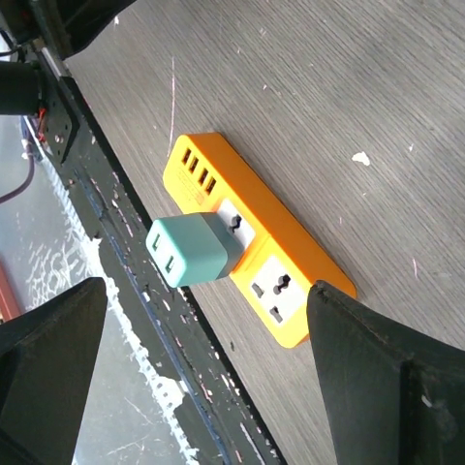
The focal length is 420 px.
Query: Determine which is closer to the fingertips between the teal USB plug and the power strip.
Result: the teal USB plug
